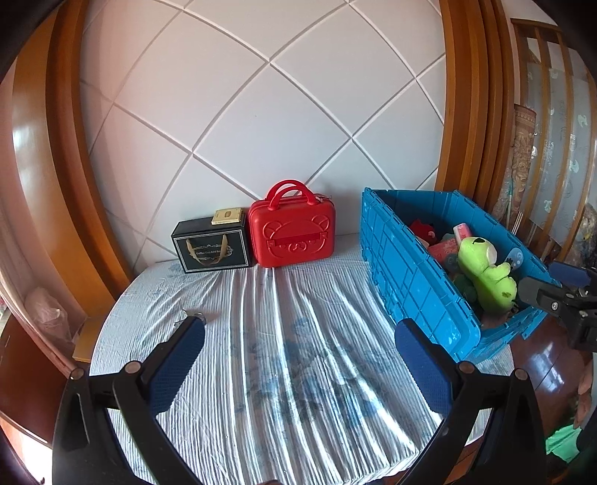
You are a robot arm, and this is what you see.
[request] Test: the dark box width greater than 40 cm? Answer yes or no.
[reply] no
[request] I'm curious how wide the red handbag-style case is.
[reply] ~28.8 cm
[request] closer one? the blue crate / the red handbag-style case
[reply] the blue crate
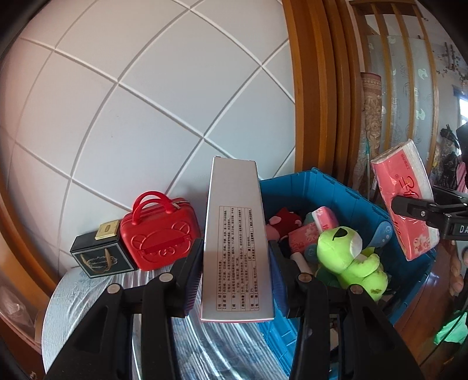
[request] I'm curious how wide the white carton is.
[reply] ~3.5 cm
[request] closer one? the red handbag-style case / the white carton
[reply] the white carton
